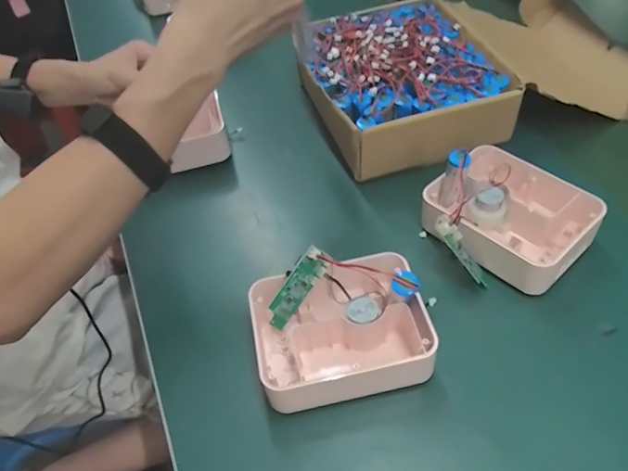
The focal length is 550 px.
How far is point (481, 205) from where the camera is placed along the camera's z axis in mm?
485

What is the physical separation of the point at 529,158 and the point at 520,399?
275 mm

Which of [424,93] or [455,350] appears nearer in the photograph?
[455,350]

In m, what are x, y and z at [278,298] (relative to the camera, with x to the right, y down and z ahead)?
(-0.027, 0.048, 0.428)

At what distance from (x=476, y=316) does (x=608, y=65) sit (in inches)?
15.60

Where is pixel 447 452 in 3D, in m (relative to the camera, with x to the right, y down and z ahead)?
(0.094, 0.152, 0.387)

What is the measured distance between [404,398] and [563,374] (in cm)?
11.7

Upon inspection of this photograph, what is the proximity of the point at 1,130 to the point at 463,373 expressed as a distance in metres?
0.604

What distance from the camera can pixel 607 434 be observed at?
14.66 inches

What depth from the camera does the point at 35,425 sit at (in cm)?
64.4

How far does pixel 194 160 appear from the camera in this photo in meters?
0.568

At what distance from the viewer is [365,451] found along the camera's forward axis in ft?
1.302

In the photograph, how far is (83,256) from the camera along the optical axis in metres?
0.402

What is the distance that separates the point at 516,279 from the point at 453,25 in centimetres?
31.2

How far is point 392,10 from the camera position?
25.68 inches

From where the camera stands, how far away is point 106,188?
368 millimetres

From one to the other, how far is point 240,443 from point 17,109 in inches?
19.44

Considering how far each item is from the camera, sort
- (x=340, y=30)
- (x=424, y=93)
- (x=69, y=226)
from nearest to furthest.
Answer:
(x=69, y=226)
(x=424, y=93)
(x=340, y=30)

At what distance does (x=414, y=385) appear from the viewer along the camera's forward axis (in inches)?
15.95

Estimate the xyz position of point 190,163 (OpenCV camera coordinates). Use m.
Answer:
(-0.127, -0.074, 0.567)

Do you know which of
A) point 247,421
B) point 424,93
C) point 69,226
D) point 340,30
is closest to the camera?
point 69,226

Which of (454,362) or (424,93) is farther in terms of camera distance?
(424,93)
